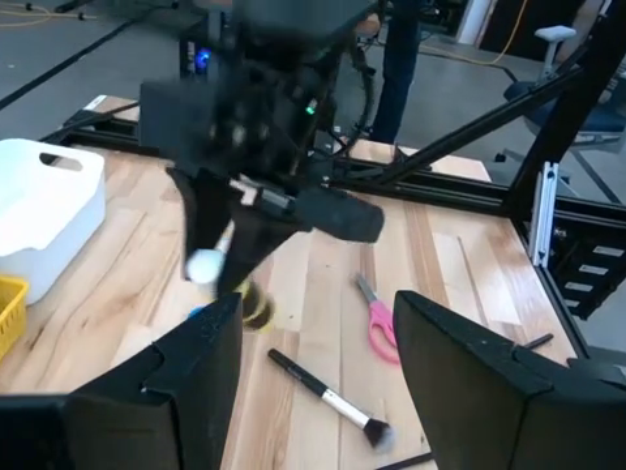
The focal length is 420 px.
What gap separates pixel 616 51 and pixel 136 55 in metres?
3.437

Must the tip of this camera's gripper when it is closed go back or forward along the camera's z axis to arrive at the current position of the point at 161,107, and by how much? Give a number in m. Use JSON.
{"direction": "forward", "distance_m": 0.095}

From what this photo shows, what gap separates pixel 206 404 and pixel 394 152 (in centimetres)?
77.8

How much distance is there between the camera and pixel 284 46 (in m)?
0.201

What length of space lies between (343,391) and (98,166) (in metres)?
0.387

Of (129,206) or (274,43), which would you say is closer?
(274,43)

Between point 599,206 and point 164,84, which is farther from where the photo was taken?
point 599,206

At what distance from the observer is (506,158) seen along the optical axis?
8.631 feet

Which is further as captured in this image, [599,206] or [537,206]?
[599,206]

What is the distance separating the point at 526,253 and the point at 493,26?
4.764m

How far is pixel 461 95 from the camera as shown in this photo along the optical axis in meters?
3.597

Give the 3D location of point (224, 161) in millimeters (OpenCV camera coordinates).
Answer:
(-46, -38, 218)

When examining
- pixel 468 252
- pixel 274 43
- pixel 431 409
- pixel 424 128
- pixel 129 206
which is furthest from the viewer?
pixel 424 128

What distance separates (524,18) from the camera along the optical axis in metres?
4.438

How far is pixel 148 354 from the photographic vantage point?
6.8 cm

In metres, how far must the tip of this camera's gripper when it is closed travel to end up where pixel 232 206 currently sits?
0.156

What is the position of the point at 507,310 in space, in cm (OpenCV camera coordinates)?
(24.2, 9.3, 53.8)

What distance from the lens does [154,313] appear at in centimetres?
43.8

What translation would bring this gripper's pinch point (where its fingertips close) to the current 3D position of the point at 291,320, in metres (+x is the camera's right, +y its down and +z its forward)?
(-0.028, 0.074, 0.355)

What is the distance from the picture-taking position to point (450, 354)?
0.079 metres

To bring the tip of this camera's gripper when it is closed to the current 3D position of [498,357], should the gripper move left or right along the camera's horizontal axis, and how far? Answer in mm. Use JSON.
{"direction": "right", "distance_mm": 27}

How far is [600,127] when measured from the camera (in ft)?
6.847

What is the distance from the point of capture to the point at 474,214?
0.696 m

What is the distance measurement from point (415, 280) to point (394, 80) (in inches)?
70.49

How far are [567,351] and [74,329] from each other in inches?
21.33

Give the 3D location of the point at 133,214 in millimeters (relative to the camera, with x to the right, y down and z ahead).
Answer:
(-242, -27, 555)

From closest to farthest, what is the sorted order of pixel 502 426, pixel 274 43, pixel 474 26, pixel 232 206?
1. pixel 502 426
2. pixel 274 43
3. pixel 232 206
4. pixel 474 26
